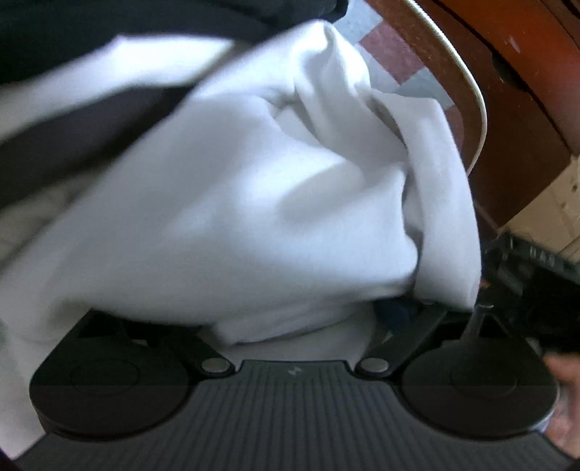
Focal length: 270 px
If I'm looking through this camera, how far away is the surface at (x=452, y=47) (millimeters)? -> 192 mm from the camera.
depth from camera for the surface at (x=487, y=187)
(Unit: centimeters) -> 33.7 cm, roughly.
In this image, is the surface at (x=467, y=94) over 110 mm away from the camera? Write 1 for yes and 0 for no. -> 1
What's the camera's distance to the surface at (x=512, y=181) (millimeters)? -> 317 mm, roughly.
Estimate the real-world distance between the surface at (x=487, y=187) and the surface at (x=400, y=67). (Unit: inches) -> It's about 9.2 in.
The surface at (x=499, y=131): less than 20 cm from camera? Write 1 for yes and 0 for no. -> 0
